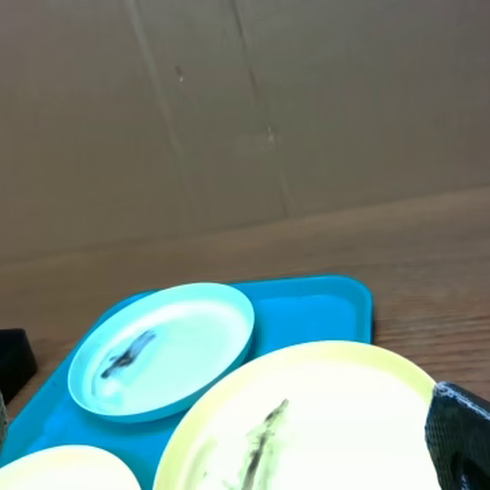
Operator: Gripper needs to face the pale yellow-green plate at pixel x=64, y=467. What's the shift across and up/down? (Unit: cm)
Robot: 11.3 left / 21.9 down
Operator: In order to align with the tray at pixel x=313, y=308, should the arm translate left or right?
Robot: right
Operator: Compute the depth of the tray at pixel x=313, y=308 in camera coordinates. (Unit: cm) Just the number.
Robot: 42.1
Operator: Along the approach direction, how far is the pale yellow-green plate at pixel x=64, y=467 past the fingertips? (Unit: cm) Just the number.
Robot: 15.7
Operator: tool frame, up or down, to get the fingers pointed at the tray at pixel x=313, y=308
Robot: down
